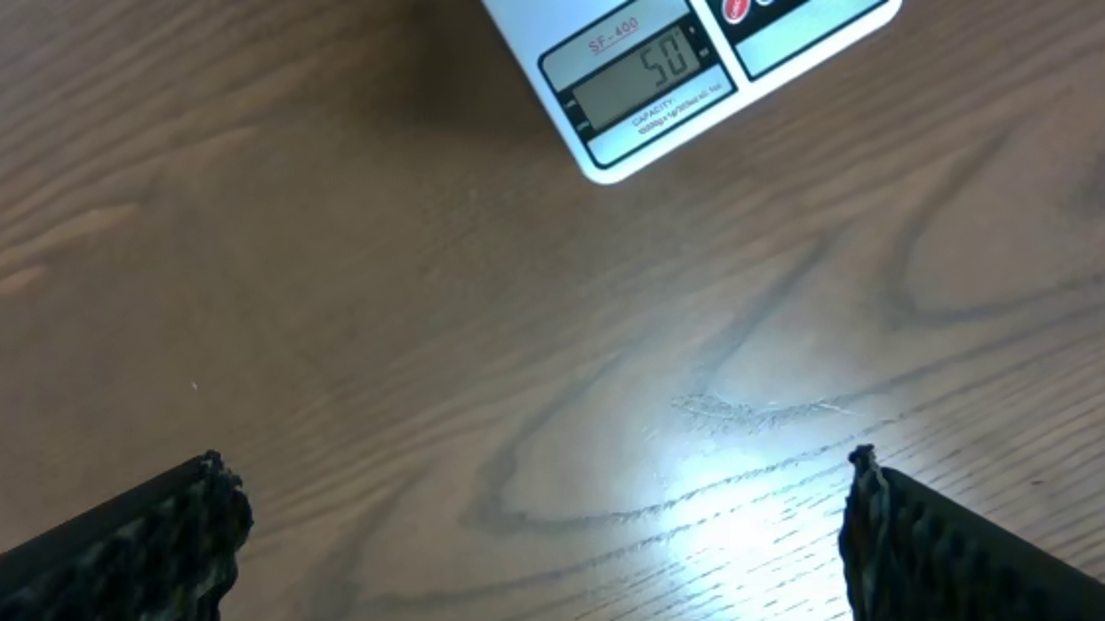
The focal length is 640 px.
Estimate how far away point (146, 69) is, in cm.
30.8
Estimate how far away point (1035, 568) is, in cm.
6.6
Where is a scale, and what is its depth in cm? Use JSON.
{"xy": [664, 18], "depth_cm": 26.4}
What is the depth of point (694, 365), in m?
0.288
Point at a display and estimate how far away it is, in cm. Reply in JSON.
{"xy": [664, 62], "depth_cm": 26.6}
